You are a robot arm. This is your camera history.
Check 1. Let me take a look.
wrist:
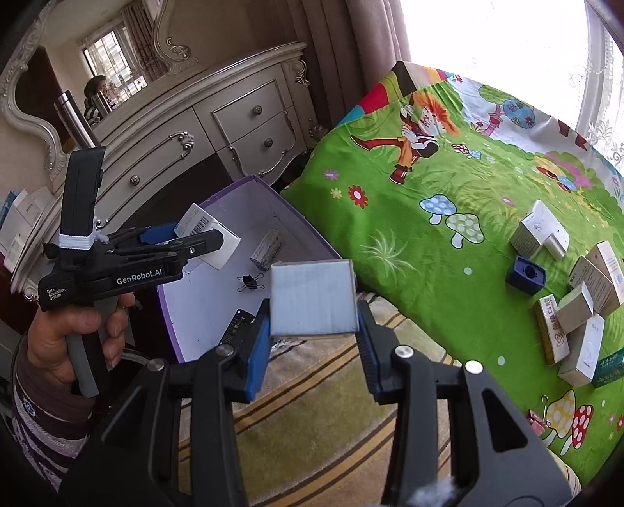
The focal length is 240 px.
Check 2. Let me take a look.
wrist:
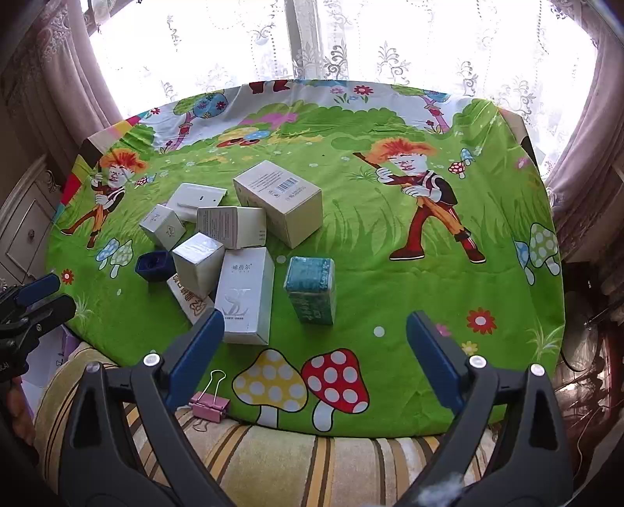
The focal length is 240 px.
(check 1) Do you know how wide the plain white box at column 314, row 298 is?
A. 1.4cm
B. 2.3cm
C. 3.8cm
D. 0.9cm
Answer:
C
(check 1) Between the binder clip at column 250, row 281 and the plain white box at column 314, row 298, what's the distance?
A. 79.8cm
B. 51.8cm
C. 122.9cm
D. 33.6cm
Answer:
D
